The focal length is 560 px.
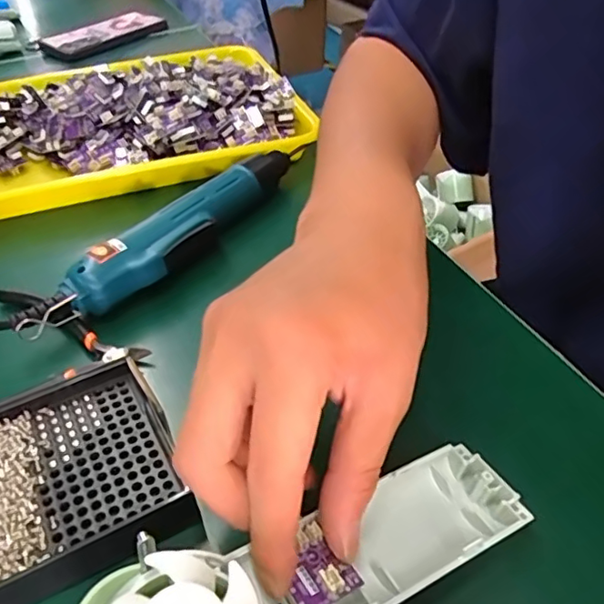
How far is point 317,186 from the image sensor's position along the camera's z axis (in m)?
0.298

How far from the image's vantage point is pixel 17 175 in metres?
0.461

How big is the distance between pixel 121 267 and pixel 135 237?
1.15 inches

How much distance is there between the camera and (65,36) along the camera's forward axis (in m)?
0.695

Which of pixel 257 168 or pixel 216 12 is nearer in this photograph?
pixel 257 168

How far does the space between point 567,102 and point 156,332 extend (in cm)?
26.2

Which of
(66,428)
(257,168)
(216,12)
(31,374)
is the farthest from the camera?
(216,12)

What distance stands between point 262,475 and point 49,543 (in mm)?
105

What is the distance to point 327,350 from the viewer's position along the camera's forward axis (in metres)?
0.183

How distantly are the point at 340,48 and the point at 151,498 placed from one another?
2.195 meters

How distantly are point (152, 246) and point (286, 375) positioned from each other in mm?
194

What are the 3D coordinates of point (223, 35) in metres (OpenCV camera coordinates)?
(-0.155, -0.509, 1.076)

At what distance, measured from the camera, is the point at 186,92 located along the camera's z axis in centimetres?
48.8

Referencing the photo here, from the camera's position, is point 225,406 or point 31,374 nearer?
point 225,406

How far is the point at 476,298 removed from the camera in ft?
1.136

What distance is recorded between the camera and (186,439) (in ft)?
0.611

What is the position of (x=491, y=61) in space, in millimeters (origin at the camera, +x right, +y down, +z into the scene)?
(101, -130, 318)

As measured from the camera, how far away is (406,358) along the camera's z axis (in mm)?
213

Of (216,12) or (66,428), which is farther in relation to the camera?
(216,12)

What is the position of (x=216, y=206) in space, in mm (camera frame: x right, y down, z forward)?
(-59, -64, 375)

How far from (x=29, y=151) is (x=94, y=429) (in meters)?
0.324

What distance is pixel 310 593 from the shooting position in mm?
194

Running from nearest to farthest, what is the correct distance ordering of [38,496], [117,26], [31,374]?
[38,496]
[31,374]
[117,26]
